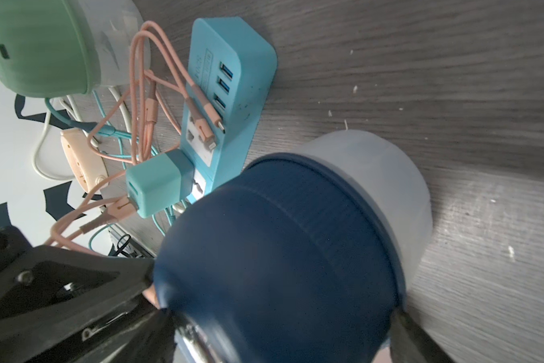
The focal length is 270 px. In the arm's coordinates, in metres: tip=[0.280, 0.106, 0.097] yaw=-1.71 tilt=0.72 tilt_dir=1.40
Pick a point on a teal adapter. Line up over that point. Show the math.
Teal adapter: at (160, 180)
Spot straight below the gripper: (296, 322)
Gap right in the image ≈ -0.157 m
Gap up in the image ≈ -0.010 m (measured parallel to the ground, though from here the point appears above the landing spot)
Image right, in the arm's axes = (cos(yaw), sin(yaw)) = (cos(-1.71), sin(-1.71)) = (-0.139, -0.990)
Image up, in the arm's axes = (-sin(yaw), cos(yaw)) = (0.990, -0.139)
Move = gap right * image right + gap up * image up = -0.157 * (-0.139, -0.990) + (-0.010) * (0.990, -0.139) = (0.012, 0.157) m
New position = tip + move = (0.280, 0.106) + (0.012, 0.157) = (0.292, 0.263) m
Distance to move = sqrt(0.012^2 + 0.157^2) = 0.157 m
Lined up already (within 0.02 m)? 0.157 >= 0.02, so no
